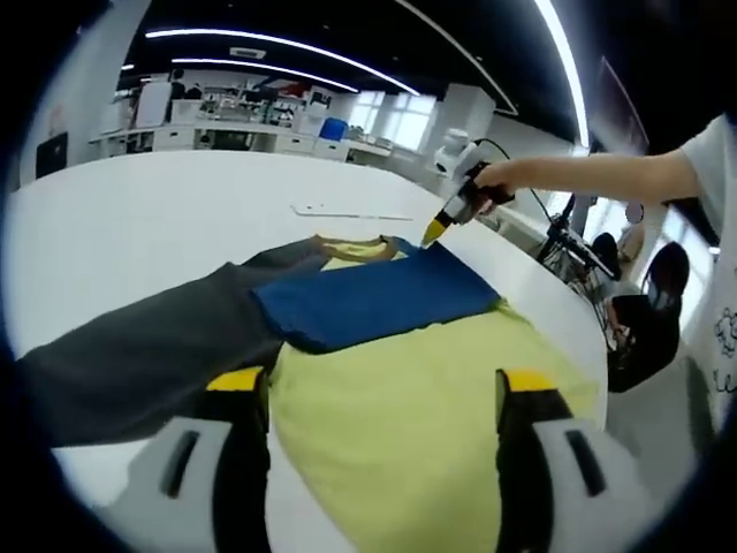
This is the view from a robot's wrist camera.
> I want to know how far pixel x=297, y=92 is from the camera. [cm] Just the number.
510.7
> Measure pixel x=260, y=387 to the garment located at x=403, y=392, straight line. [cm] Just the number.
12.2
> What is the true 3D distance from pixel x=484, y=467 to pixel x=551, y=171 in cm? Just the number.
38.7
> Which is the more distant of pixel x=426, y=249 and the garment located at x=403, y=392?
pixel x=426, y=249
